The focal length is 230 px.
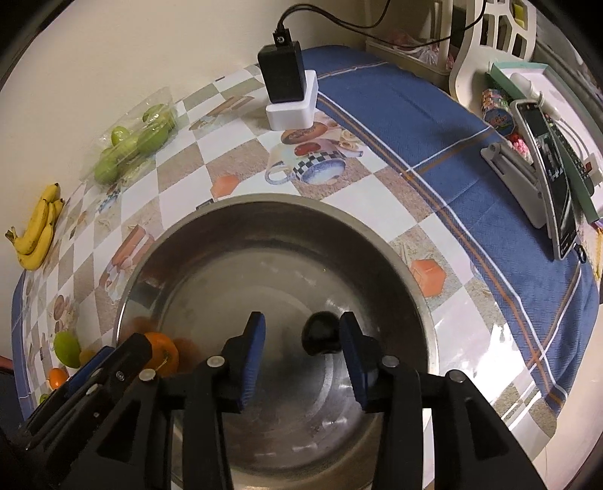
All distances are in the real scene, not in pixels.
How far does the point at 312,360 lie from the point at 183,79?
48.6 cm

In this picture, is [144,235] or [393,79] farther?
[393,79]

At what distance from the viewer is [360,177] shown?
7.45 inches

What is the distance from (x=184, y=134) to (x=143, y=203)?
0.12 metres

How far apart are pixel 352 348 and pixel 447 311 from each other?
9.7 centimetres

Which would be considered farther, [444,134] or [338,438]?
[444,134]

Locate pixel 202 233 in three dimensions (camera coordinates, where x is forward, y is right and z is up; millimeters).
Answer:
(169, -77, 20)

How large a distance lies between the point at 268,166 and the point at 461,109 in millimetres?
287

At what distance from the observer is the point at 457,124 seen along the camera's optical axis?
0.667 ft

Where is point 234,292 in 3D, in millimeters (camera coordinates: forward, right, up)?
(168, -49, -25)

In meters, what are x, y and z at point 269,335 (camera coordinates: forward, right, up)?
(0.154, -0.022, -0.053)

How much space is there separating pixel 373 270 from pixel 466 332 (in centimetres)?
8.8

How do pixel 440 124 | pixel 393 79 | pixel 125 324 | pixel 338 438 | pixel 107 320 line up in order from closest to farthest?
pixel 338 438 < pixel 125 324 < pixel 107 320 < pixel 440 124 < pixel 393 79

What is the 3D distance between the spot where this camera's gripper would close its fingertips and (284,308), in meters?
0.03

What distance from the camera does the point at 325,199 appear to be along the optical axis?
0.612ft

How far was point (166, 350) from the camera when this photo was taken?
143mm

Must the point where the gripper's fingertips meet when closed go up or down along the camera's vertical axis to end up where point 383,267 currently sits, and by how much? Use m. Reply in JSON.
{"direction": "up", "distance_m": 0.032}

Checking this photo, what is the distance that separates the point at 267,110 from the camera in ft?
0.69

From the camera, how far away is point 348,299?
153mm

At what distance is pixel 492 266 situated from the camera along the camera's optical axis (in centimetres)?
14.1

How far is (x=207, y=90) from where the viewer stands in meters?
0.31

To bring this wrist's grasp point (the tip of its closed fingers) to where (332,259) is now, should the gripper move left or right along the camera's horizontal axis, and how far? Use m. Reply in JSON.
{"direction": "right", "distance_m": 0.021}

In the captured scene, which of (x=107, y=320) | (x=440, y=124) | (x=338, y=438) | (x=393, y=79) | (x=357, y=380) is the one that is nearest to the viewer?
(x=357, y=380)

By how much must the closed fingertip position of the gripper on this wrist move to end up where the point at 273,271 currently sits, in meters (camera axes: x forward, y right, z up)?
(0.040, -0.021, 0.027)

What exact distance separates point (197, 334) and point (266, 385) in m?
0.07

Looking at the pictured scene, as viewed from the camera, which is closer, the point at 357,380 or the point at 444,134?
the point at 357,380

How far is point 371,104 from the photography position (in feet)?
0.76
